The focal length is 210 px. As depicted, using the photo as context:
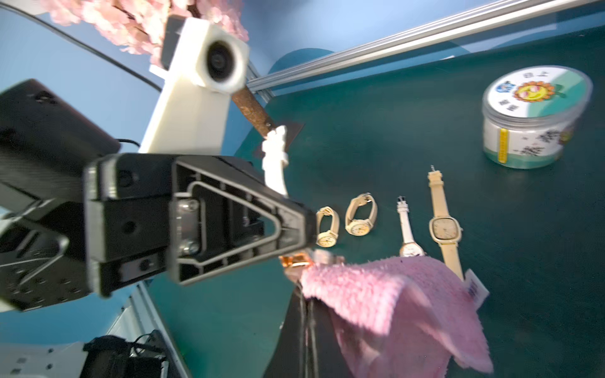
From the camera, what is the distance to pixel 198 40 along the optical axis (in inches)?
4.52

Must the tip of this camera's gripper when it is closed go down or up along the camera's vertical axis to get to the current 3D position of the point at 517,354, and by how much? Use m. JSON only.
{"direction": "down", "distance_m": 0.110}

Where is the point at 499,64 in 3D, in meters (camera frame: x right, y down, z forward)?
(0.373, -0.198, 0.400)

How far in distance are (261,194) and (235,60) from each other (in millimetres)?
83

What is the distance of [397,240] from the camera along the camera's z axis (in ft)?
1.047

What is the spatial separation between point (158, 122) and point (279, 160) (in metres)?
0.069

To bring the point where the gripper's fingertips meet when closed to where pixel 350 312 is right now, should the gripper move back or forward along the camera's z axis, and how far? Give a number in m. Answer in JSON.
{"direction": "back", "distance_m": 0.019}

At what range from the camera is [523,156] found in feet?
0.893

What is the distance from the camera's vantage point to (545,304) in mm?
213

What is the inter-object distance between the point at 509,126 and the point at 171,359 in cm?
64.3

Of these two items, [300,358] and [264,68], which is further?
[264,68]

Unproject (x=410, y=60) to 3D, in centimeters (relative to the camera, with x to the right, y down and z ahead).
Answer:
(26.7, -26.7, 52.2)

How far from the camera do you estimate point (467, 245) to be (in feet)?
0.894

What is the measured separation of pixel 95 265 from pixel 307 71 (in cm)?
66.9

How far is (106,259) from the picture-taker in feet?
0.330

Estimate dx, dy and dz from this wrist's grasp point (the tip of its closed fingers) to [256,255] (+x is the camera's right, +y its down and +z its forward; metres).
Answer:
(-0.023, -0.014, 0.012)

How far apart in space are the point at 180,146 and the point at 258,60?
2.473 feet

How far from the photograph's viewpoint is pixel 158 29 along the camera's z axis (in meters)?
0.392

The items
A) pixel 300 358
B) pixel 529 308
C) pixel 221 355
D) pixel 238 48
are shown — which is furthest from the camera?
pixel 221 355

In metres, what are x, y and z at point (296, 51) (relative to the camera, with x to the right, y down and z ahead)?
(-0.018, -0.367, 0.667)

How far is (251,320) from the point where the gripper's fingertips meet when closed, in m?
0.342

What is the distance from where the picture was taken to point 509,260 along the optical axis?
24.4 cm

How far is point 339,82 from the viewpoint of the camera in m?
0.668

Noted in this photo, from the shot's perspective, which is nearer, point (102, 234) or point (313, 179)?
point (102, 234)

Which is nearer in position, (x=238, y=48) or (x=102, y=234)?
(x=102, y=234)

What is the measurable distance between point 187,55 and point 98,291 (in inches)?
4.68

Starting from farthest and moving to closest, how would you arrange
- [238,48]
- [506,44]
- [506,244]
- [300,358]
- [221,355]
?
[506,44]
[221,355]
[506,244]
[238,48]
[300,358]
